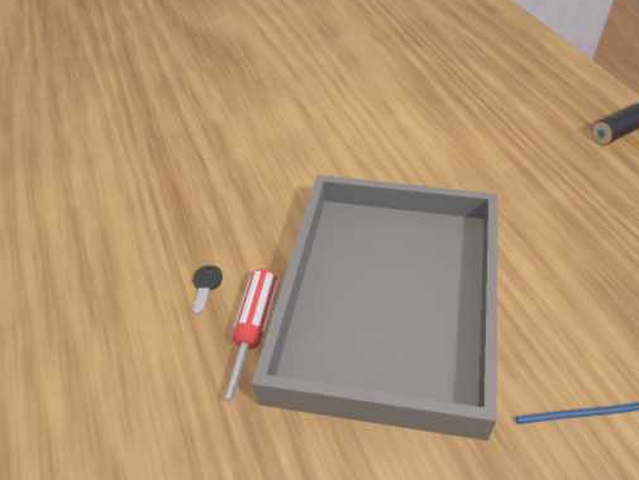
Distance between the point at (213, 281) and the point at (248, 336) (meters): 0.061
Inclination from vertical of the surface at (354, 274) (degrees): 90
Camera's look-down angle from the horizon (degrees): 48
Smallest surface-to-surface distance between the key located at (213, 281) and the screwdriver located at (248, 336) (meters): 0.022
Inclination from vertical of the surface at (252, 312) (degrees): 82
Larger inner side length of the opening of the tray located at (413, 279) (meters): 0.155
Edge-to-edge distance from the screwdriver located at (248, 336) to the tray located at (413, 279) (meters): 0.007
